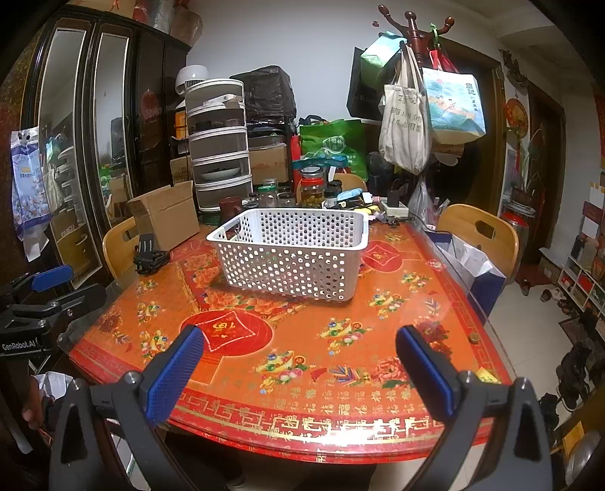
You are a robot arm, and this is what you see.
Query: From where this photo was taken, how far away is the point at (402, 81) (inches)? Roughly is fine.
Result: Roughly 29 in from the viewpoint.
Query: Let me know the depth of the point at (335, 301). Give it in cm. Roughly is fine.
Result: Close to 45 cm.
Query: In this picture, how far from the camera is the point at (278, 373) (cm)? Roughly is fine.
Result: Somewhere near 31 cm.
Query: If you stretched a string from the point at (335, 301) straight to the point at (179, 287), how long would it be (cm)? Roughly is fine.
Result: 37 cm
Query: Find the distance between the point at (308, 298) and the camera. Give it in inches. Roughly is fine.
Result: About 18 in from the camera.
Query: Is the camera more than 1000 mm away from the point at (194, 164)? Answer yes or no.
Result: no
